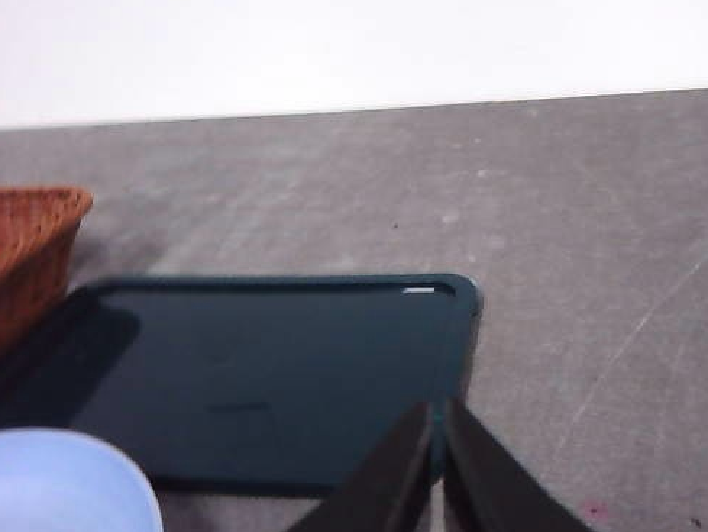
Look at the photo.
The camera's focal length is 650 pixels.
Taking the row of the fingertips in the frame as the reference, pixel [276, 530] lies below it.
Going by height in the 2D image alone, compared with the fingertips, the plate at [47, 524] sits lower.
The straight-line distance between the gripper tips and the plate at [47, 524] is 24.3 cm.
